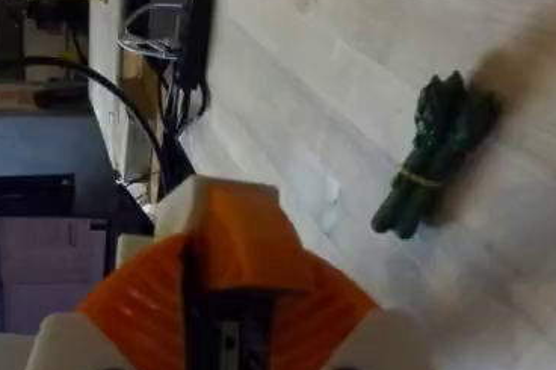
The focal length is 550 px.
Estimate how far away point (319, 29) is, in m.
0.433
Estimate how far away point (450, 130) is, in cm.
28.1
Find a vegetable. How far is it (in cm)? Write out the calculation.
Location: (435, 151)
Edge pixels: (382, 232), (471, 85)
Size in pixels = √((471 - 382)² + (232 - 85)²) = 172 px
Physical size ≈ 9.2 cm
Distance = focal length · physical size / size in pixels = 550 · 9.2 / 172 = 29.4 cm
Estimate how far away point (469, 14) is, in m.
0.287
